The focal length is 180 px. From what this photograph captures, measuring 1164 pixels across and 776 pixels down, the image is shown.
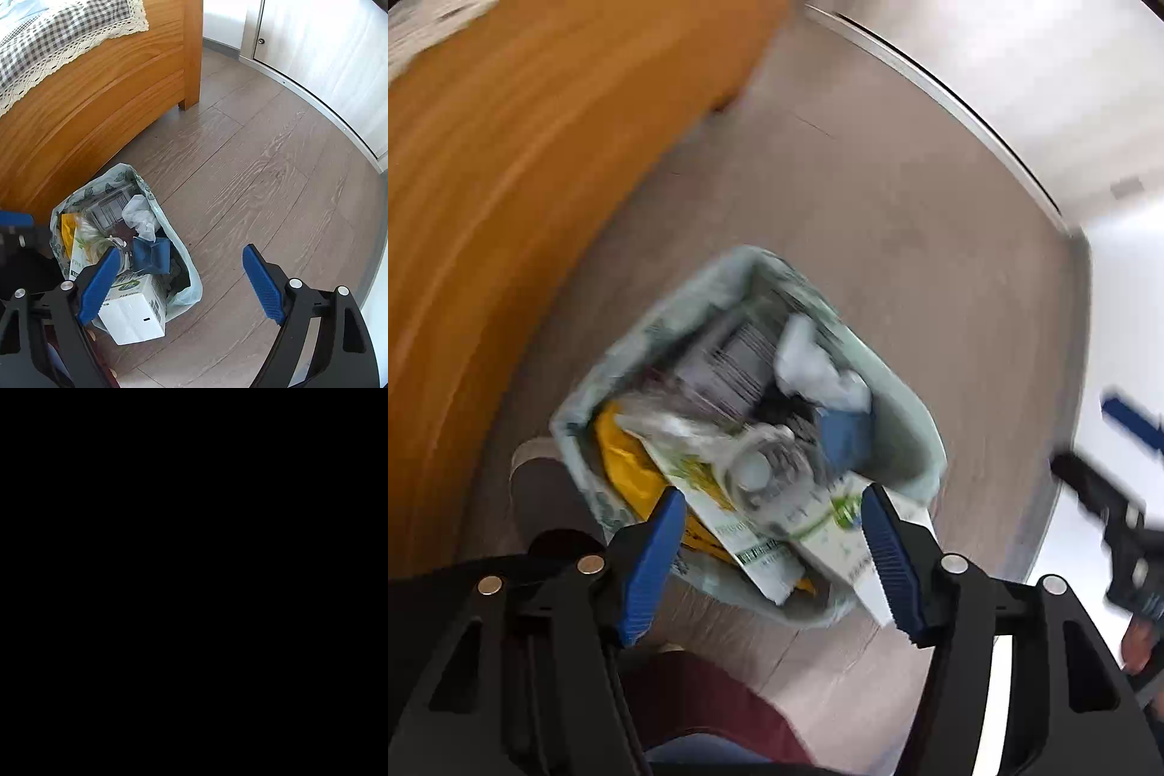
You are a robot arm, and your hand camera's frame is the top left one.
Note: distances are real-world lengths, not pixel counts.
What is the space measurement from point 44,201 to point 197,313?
1.547 feet

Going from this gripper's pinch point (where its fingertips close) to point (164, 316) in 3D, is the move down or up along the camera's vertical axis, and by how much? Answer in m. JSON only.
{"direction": "down", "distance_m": 0.135}

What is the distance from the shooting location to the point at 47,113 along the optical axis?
0.728ft

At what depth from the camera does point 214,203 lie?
0.491 m

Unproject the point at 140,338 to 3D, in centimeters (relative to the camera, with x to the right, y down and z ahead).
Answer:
(-6.6, 18.6, 17.4)

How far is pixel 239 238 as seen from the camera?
0.459m

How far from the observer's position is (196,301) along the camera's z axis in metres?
0.237

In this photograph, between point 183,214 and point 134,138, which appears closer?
point 183,214

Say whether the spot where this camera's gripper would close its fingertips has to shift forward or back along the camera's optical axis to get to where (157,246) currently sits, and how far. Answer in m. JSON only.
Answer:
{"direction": "forward", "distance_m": 0.144}

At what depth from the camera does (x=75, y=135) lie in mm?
315

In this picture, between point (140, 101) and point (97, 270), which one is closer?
point (97, 270)

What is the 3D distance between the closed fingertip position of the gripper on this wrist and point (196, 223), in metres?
0.346

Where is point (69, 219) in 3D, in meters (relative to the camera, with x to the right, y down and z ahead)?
(-0.227, 0.046, 0.280)

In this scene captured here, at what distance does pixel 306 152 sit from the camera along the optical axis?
0.555 meters

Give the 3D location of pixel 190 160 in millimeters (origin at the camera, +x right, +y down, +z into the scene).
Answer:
(-10, -97, 535)

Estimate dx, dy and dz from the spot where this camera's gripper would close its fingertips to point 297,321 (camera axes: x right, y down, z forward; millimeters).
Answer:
(49, 10, -78)

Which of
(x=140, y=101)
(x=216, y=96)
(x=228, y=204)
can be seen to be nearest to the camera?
(x=140, y=101)

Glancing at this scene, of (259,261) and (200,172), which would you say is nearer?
(259,261)

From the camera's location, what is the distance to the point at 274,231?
1.521 feet

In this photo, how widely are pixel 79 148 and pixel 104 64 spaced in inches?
7.61

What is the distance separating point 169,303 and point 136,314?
84mm

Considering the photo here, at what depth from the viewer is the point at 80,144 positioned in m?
0.343

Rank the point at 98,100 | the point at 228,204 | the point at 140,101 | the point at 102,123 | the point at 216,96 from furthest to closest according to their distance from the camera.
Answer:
the point at 216,96 → the point at 228,204 → the point at 140,101 → the point at 102,123 → the point at 98,100

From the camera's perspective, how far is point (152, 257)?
270 mm

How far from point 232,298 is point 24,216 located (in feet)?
1.528

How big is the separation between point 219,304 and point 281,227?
0.866ft

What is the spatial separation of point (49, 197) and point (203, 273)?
0.432m
